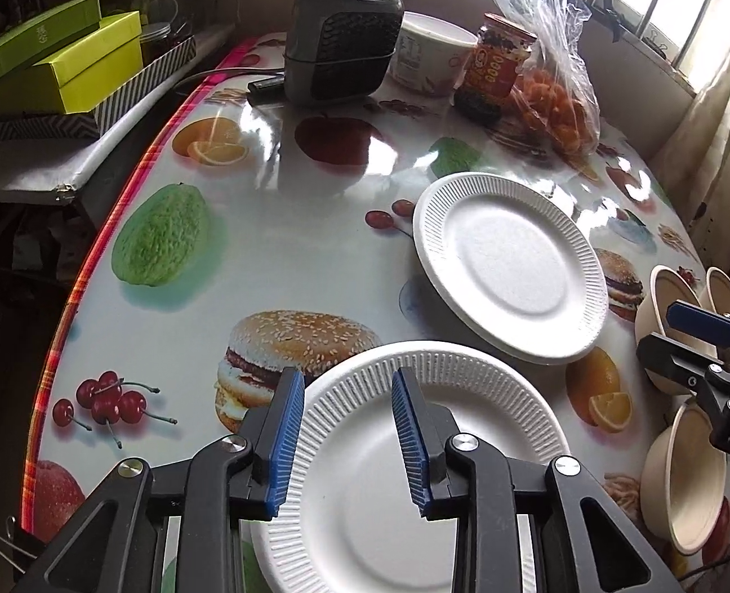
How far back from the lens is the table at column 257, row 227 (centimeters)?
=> 22.7 cm.
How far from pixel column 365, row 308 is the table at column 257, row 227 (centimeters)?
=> 9.3 cm.
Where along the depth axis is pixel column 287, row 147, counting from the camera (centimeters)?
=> 27.6 cm.
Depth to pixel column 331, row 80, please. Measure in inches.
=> 11.1 in.
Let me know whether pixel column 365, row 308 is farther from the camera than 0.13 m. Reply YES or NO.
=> YES.
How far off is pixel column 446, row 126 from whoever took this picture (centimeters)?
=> 34.5 cm.
